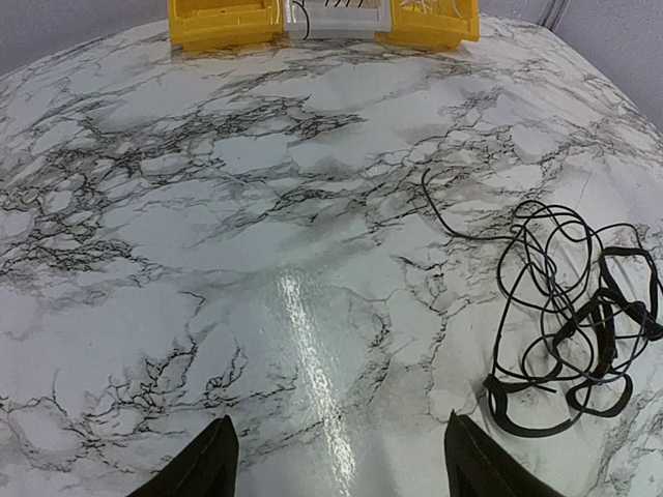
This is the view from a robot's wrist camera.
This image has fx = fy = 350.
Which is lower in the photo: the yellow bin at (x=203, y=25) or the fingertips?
The fingertips
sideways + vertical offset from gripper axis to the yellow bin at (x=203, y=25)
5.6 inches left, 7.2 inches up
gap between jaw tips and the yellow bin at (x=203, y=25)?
Approximately 14.9 inches
